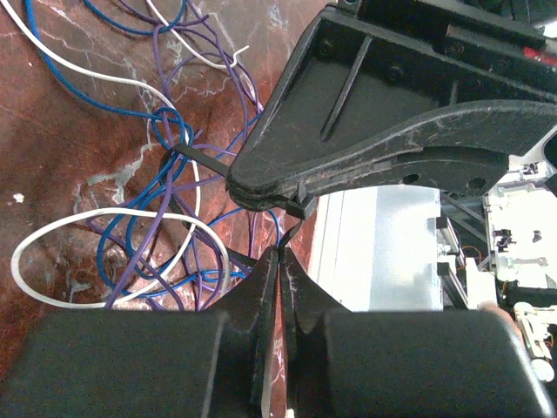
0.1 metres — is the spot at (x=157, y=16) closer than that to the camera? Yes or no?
No
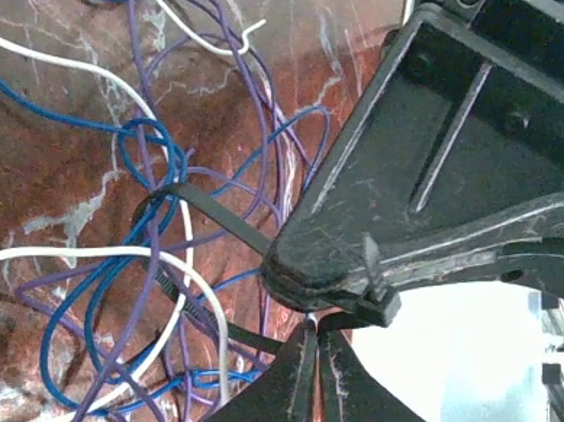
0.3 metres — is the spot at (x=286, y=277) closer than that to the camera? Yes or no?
Yes
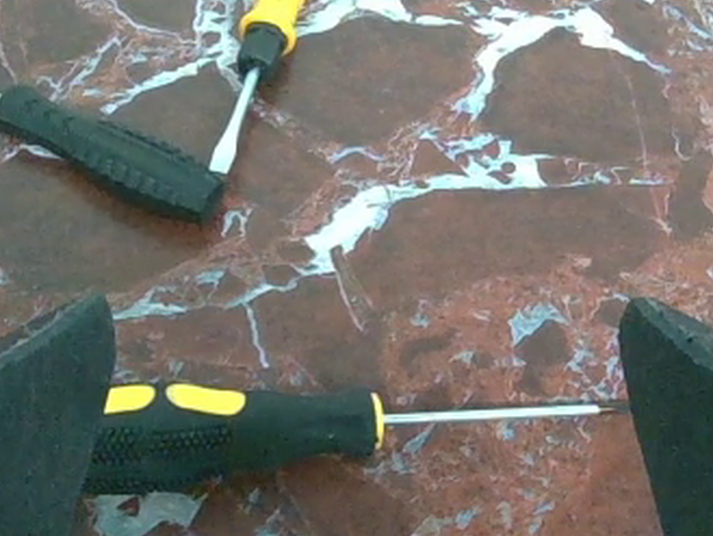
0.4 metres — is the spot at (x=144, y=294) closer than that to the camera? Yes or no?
Yes
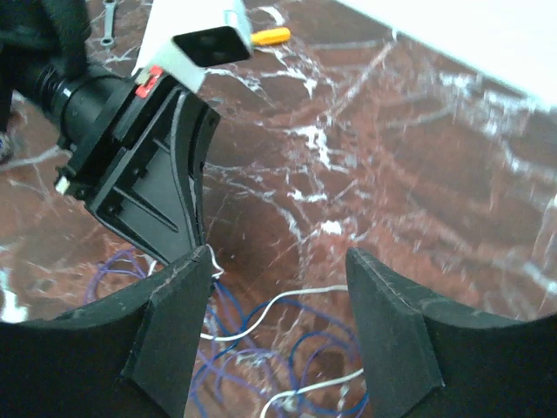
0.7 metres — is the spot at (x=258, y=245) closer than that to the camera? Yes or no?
Yes
